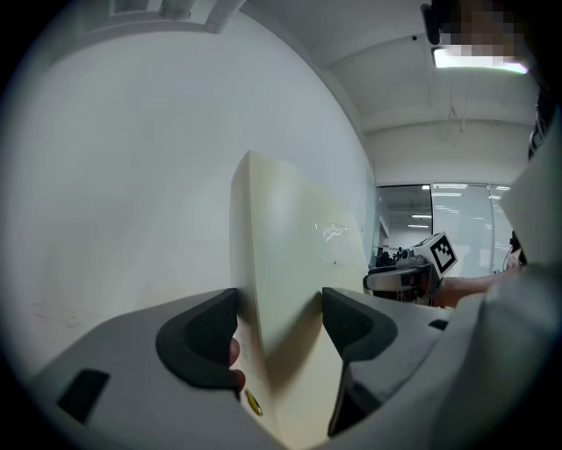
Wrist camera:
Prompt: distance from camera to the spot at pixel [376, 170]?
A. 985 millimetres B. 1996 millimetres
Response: B.

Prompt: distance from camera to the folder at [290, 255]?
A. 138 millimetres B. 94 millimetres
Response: B.

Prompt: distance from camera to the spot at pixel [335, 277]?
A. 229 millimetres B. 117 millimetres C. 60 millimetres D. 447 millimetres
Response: B.

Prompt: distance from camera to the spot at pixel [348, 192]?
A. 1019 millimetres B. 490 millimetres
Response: A.

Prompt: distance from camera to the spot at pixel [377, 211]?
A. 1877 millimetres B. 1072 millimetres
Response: A.

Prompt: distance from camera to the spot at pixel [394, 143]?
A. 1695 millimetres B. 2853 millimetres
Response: A.

